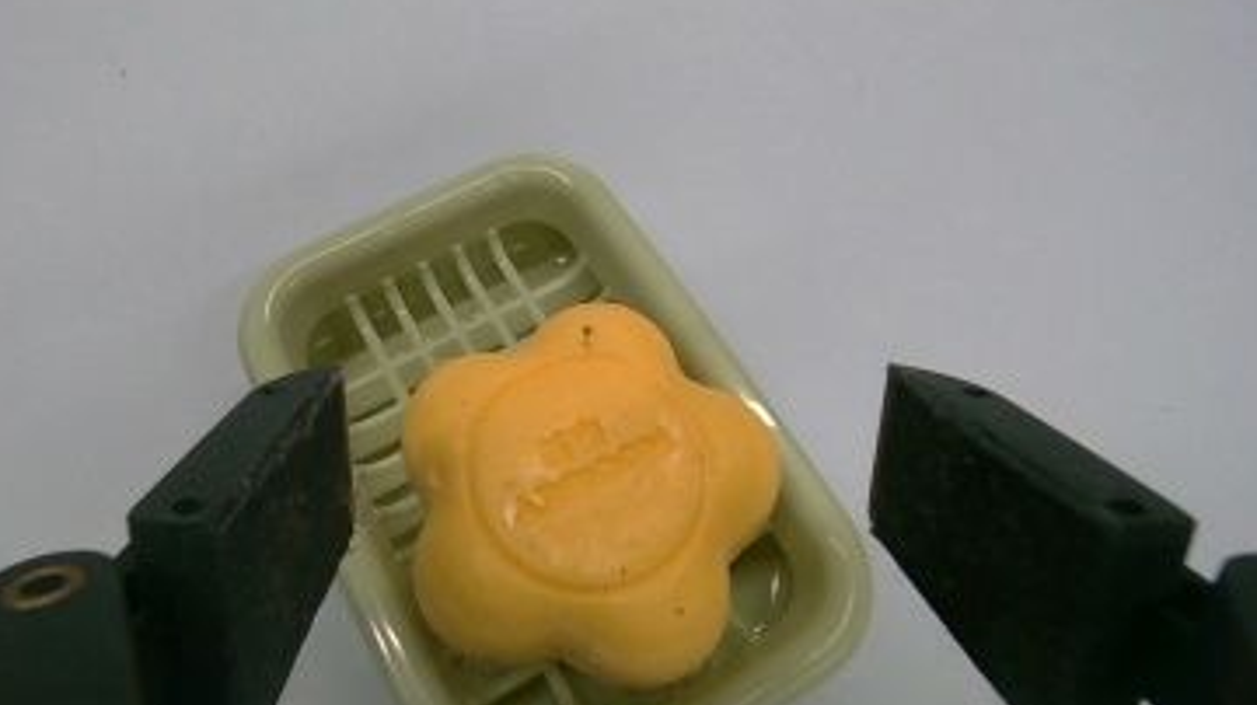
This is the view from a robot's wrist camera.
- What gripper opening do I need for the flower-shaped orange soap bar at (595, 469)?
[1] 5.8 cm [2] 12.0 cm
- 1
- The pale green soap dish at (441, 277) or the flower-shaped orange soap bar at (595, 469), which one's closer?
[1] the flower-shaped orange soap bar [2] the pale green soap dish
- 1
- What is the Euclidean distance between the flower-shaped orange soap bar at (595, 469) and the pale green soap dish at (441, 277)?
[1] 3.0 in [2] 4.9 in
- 1
